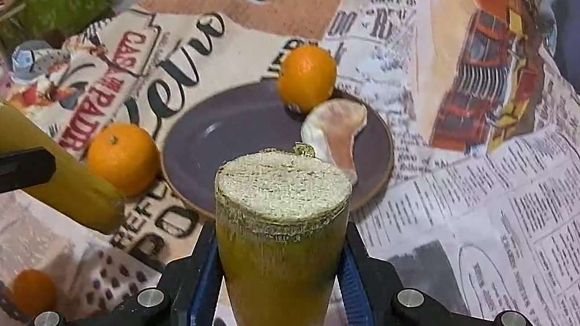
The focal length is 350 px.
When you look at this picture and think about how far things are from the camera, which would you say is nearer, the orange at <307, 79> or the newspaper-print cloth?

The newspaper-print cloth

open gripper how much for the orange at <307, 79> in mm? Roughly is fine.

50 millimetres

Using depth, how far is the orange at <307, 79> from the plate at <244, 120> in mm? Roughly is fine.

73 millimetres

